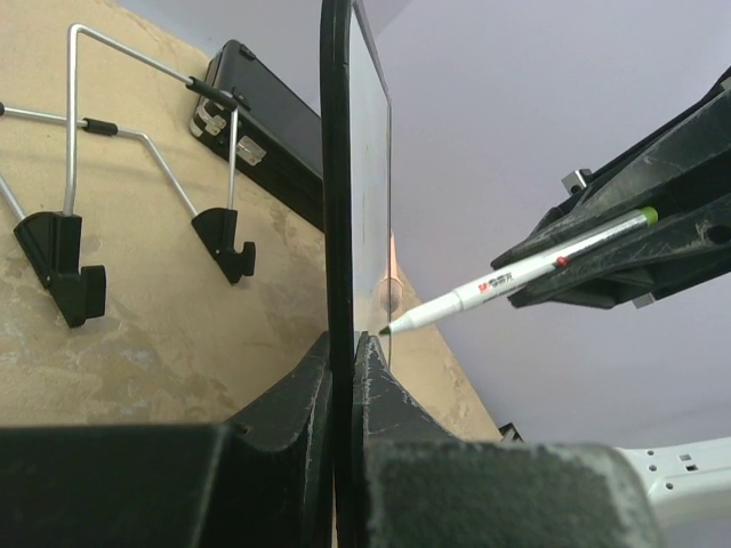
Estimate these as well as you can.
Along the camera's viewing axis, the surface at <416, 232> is 80.3cm out.
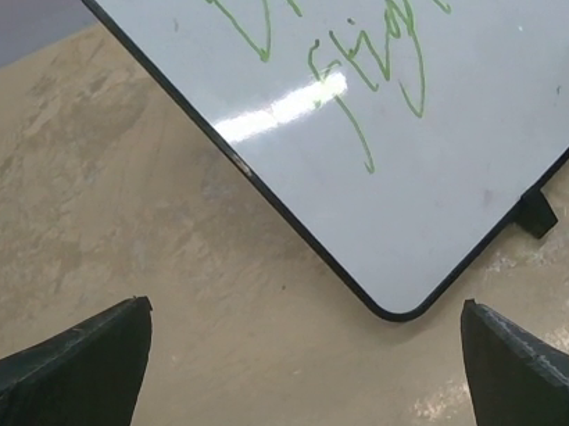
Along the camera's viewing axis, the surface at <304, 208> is 32.6cm out.
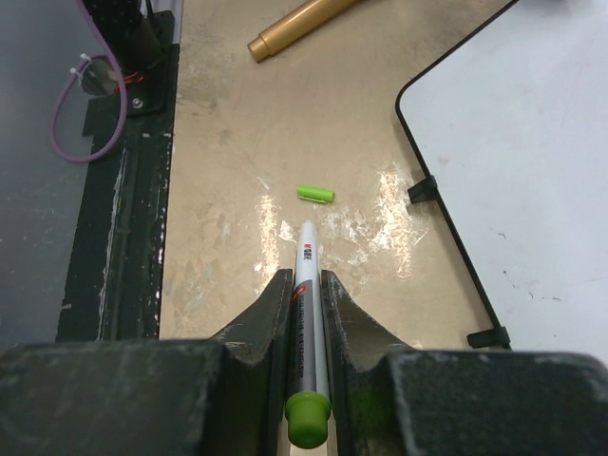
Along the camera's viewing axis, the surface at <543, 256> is 29.3cm out.
